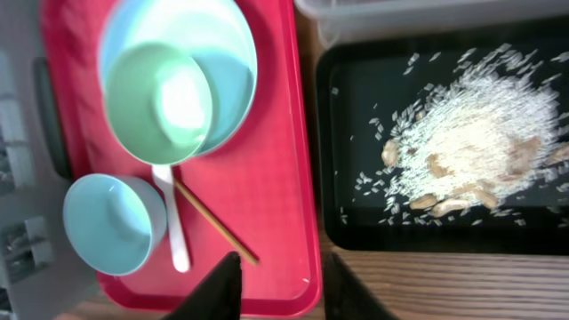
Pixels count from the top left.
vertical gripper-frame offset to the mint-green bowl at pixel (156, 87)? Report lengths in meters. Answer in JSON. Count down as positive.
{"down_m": -0.010}

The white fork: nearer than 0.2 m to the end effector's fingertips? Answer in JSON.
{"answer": false}

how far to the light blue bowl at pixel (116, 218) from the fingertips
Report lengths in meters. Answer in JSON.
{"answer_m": 0.349}

